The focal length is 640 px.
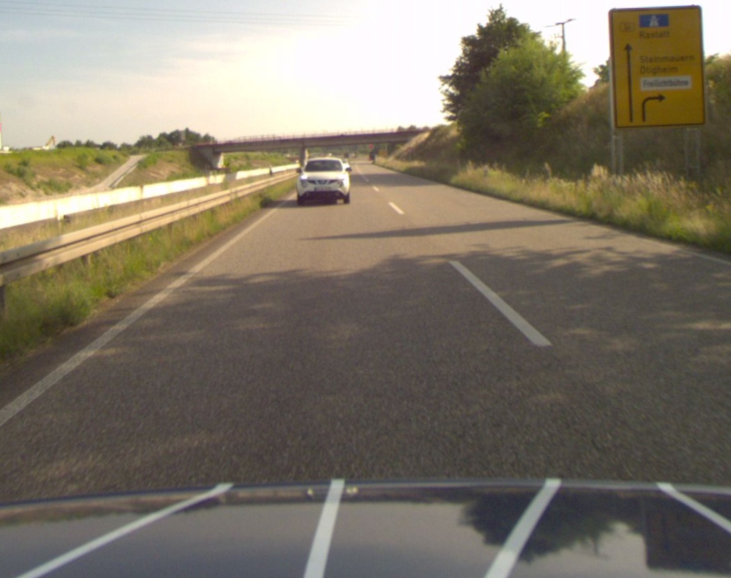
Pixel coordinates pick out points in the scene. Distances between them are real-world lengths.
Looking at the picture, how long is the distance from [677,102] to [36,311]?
15505 millimetres

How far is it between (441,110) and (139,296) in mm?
54486

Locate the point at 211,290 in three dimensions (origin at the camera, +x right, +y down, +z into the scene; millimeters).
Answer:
(-2004, 2, 8335)

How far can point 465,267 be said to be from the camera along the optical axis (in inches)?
375

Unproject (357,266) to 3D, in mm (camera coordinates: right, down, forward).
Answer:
(-147, -357, 9753)

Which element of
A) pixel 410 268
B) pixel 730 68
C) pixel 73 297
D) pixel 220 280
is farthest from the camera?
pixel 730 68

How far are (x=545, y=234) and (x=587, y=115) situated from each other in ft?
66.4

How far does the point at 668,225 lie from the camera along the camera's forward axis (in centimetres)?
1213

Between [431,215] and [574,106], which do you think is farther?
[574,106]

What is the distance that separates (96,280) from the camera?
785 cm

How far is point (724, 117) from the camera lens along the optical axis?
63.2 feet

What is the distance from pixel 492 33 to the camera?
51259 mm

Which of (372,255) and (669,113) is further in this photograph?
(669,113)

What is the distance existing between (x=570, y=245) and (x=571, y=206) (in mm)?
5180

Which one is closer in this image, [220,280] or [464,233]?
[220,280]

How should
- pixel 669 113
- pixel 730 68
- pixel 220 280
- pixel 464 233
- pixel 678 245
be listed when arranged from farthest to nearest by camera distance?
pixel 730 68
pixel 669 113
pixel 464 233
pixel 678 245
pixel 220 280

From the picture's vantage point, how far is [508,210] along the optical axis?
18336 millimetres

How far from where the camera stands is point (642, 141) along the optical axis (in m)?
22.3

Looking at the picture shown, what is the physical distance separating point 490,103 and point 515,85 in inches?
109

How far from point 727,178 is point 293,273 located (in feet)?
38.1

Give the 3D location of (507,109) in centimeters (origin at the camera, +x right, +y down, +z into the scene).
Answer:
(939, -1182, 4122)

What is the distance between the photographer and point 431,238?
12.7 m

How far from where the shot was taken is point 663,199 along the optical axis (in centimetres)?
1276
